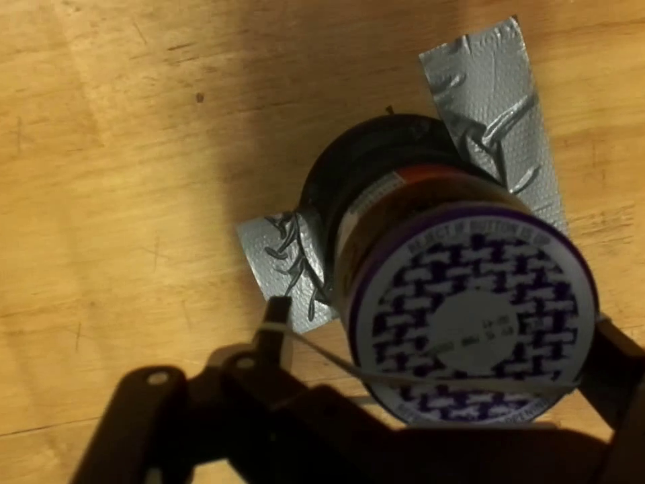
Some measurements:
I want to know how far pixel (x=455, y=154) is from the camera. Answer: Depth: 24.3 centimetres.
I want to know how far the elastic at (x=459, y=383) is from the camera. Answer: Depth: 13.8 centimetres.
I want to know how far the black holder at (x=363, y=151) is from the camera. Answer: Depth: 23.6 centimetres.
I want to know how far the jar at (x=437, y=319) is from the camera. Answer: Depth: 13.5 centimetres.
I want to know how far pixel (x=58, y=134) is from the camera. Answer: Depth: 24.9 centimetres.
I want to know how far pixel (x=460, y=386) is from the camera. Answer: Depth: 13.8 centimetres.
